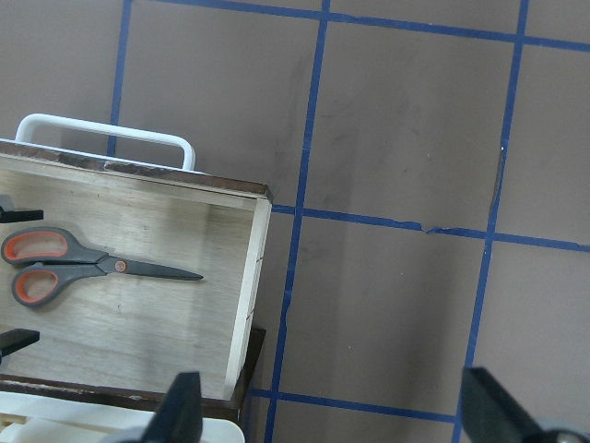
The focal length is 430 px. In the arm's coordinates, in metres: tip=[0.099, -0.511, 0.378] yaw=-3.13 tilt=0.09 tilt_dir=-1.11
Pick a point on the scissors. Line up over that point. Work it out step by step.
Scissors: pixel (62, 262)
Spot straight below the gripper: (319, 264)
Error right in the image: about -0.256 m
Error up in the image: about 0.019 m
Image right, in the arm's axes = (cos(yaw), sin(yaw)) = (cos(-3.13), sin(-3.13)) = (-1.000, -0.012)
Image up, in the arm's axes = (-sin(yaw), cos(yaw)) = (0.012, -1.000)
Move = error right * image right + error up * image up = -0.256 * (-1.000, -0.012) + 0.019 * (0.012, -1.000) = (0.256, -0.016) m
Target = tip + move = (0.099, -0.511) + (0.256, -0.016) = (0.355, -0.527) m
Length of the move = sqrt(0.256^2 + (-0.016)^2) = 0.256 m
Lined up before moving (within 0.02 m)? 0.256 >= 0.02, so no
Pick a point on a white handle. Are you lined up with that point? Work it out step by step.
White handle: pixel (33, 120)
Spot straight below the gripper: (319, 264)
Error right in the image: about -0.267 m
Error up in the image: about 0.154 m
Image right, in the arm's axes = (cos(yaw), sin(yaw)) = (cos(-3.13), sin(-3.13)) = (-1.000, -0.012)
Image up, in the arm's axes = (-sin(yaw), cos(yaw)) = (0.012, -1.000)
Move = error right * image right + error up * image up = -0.267 * (-1.000, -0.012) + 0.154 * (0.012, -1.000) = (0.269, -0.151) m
Target = tip + move = (0.099, -0.511) + (0.269, -0.151) = (0.368, -0.662) m
Length of the move = sqrt(0.269^2 + (-0.151)^2) = 0.308 m
Lined up (within 0.02 m)? 0.308 >= 0.02, so no
